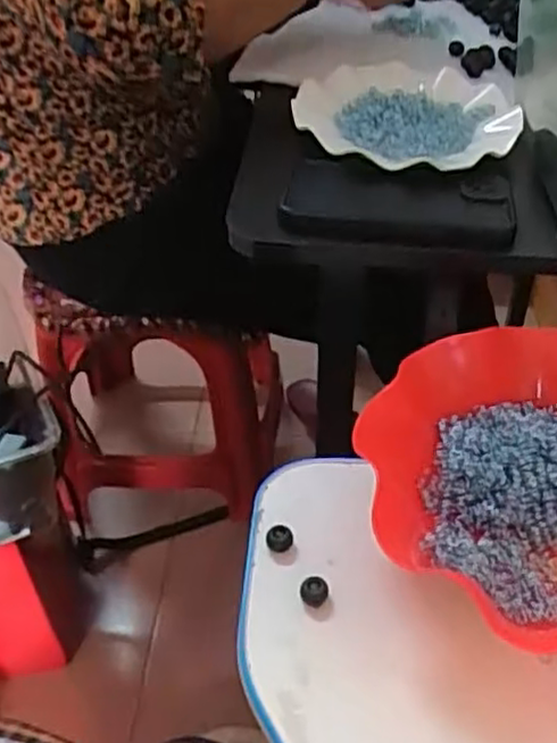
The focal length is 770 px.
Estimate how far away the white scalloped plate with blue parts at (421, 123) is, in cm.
63.6
